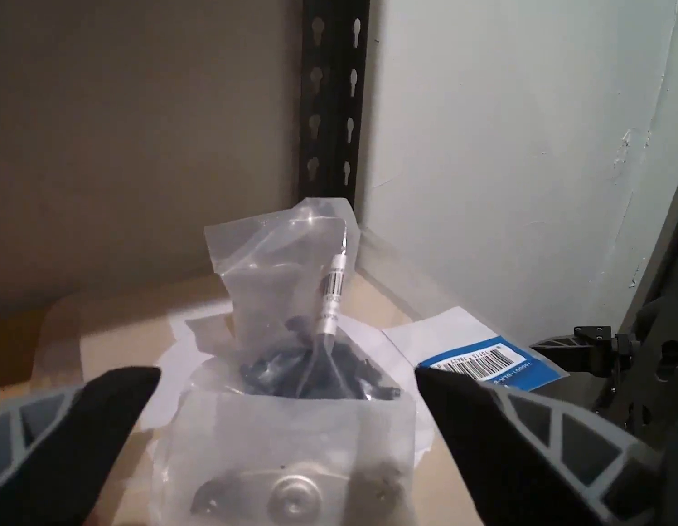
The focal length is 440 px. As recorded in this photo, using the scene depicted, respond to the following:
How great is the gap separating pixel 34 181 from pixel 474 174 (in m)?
0.459

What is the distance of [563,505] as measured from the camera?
0.220 feet

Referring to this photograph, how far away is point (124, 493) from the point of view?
14.8 cm

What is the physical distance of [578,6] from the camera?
50.2 cm

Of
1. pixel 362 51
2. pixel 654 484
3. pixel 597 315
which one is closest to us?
pixel 654 484

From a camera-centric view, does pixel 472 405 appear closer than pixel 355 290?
Yes

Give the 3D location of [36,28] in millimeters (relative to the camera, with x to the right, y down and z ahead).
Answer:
(-193, -154, 244)

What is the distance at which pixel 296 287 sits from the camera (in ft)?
0.589

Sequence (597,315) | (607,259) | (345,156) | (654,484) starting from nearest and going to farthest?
(654,484) < (345,156) < (607,259) < (597,315)

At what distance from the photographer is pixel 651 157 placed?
737 mm

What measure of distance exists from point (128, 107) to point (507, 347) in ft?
0.970

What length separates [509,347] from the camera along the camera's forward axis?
0.764 feet

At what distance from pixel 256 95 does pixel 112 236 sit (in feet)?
0.542

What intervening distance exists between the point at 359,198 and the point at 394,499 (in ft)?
1.116

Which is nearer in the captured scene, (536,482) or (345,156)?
(536,482)

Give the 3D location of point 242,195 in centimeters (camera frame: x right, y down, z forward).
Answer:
(-8.3, -6.0, 38.5)

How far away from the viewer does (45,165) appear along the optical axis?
28.5cm

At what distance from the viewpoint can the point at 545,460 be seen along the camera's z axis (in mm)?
72

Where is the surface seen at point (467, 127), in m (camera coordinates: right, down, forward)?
(0.144, -0.149, 0.492)

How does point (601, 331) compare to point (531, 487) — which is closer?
point (531, 487)

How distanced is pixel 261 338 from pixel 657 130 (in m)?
0.824

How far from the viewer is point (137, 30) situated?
0.279 meters

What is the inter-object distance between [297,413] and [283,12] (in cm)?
30.4
